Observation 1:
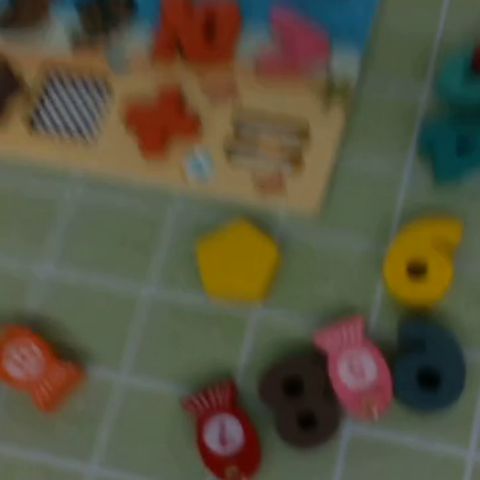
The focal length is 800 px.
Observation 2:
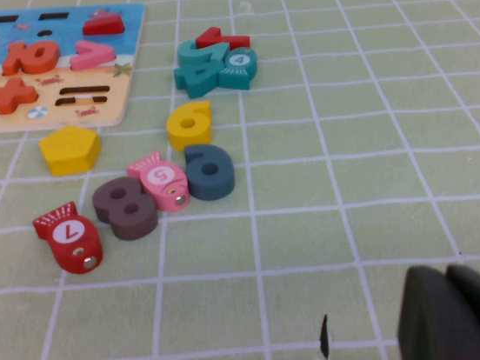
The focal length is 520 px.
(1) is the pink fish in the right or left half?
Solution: left
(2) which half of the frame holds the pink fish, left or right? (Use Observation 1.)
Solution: right
